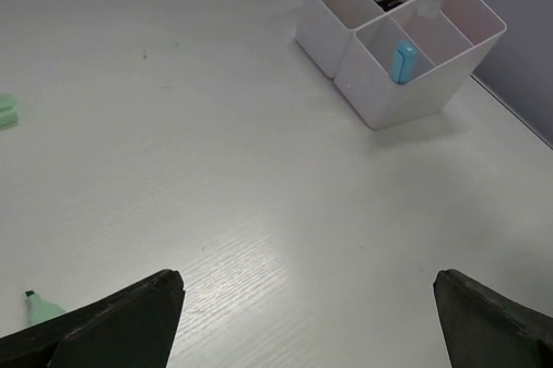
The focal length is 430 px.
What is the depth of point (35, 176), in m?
0.340
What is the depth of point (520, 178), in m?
0.572
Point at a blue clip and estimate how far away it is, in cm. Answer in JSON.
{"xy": [404, 55], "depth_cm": 43.4}
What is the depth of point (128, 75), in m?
0.434
